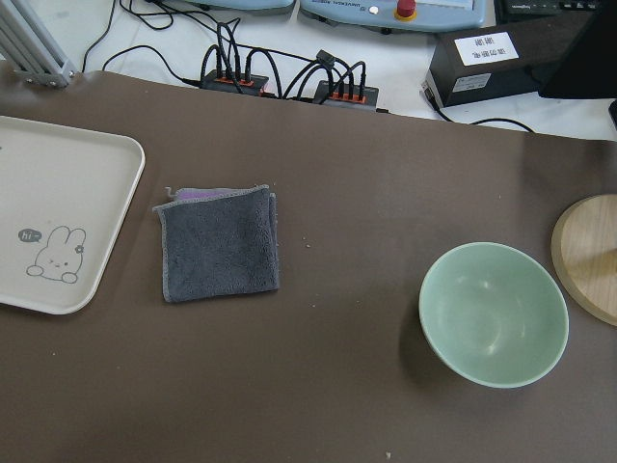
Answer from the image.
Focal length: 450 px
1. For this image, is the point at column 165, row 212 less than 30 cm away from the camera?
No.
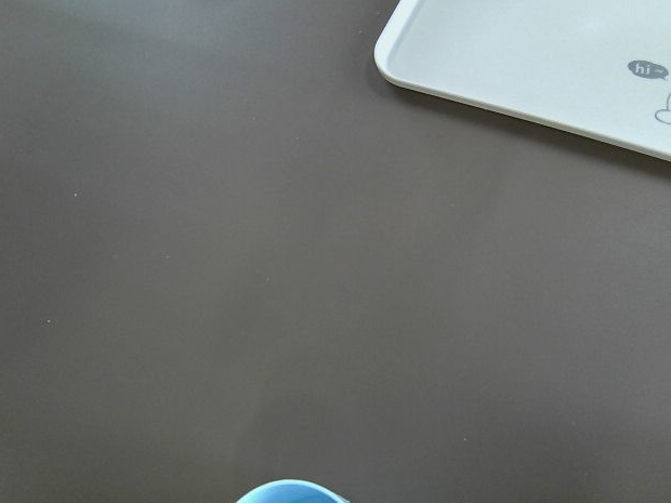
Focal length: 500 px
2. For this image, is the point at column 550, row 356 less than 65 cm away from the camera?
Yes.
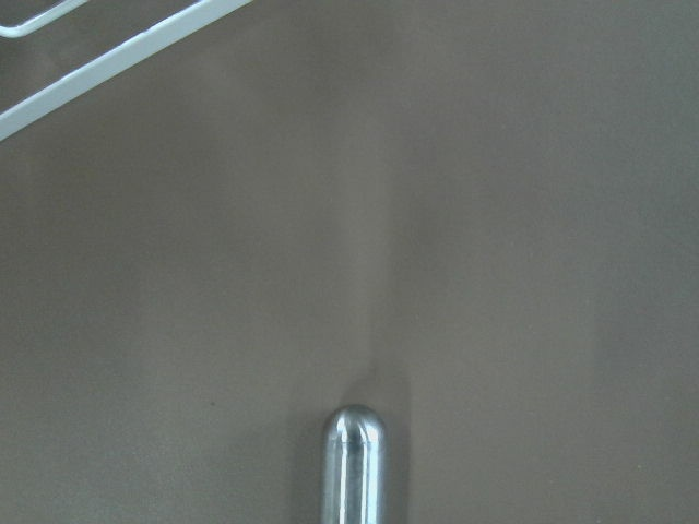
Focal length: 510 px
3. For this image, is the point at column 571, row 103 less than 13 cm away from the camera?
No.
